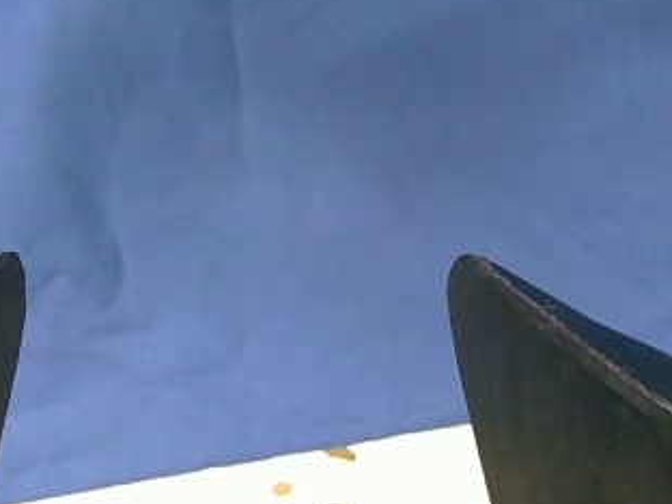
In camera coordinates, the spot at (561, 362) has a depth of 0.101 meters.
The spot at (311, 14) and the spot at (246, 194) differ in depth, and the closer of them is the spot at (311, 14).
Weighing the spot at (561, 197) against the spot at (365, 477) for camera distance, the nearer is the spot at (561, 197).
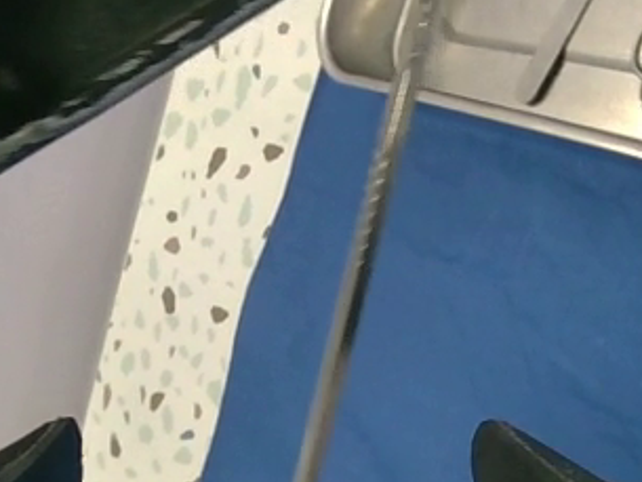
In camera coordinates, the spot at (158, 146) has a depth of 0.603 meters.
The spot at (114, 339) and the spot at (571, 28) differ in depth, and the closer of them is the spot at (571, 28).
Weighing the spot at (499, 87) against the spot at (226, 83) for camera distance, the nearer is the spot at (499, 87).
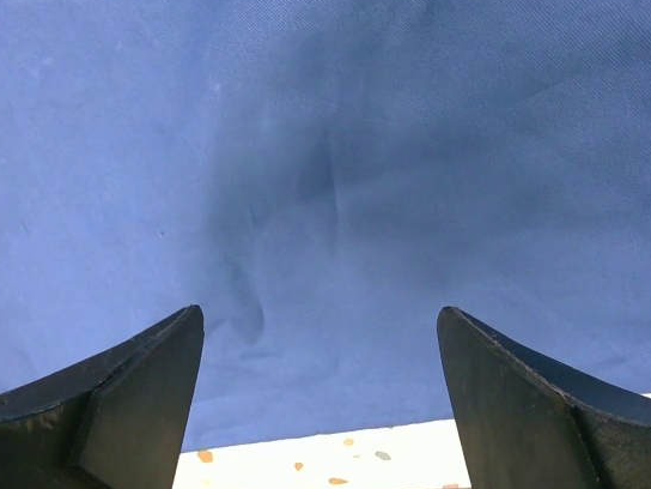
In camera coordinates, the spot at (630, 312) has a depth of 0.169 meters.
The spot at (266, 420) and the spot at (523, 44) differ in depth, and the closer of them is the spot at (523, 44).
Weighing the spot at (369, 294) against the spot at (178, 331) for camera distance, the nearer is the spot at (178, 331).
